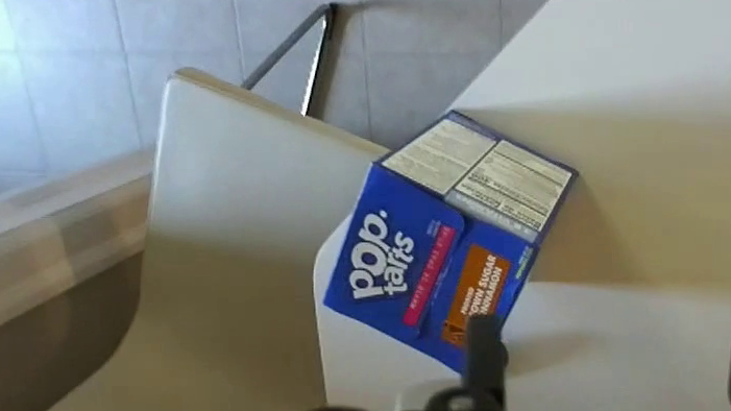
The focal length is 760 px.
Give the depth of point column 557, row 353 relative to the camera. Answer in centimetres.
Maybe 53.5 cm.
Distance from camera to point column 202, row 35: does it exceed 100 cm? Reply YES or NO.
YES.
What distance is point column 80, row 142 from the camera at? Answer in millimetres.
Roughly 1618 mm.
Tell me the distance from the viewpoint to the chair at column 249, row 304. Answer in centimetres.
I'd say 95.9 cm.
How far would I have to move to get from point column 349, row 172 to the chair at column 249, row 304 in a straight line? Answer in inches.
Estimated: 9.2 in.
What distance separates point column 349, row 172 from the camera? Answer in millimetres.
839 mm, roughly.
